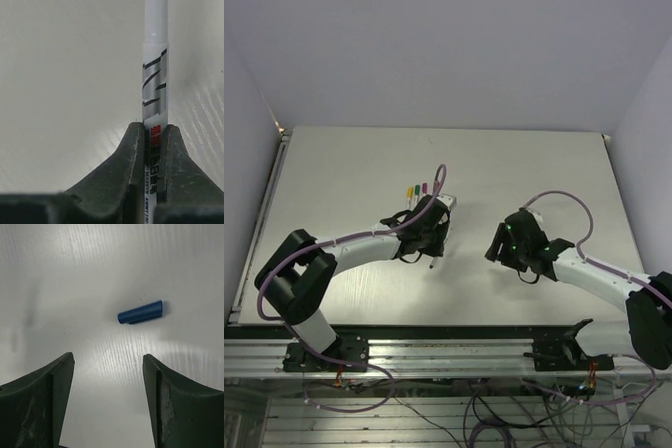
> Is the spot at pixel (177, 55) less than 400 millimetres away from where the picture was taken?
yes
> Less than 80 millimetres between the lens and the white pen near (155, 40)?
no
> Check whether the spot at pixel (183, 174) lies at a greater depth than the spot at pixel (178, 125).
no
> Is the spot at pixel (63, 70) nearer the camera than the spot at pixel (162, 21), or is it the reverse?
spot at pixel (162, 21)
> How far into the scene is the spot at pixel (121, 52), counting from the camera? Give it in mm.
178
